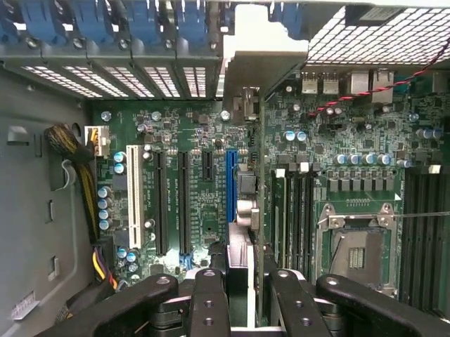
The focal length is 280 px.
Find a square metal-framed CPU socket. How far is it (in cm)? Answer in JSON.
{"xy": [354, 249], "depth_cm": 25.3}
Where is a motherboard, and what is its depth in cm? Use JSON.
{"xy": [190, 204], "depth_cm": 24.1}
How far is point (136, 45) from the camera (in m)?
0.12
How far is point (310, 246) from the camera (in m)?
0.25
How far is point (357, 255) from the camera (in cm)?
25.3
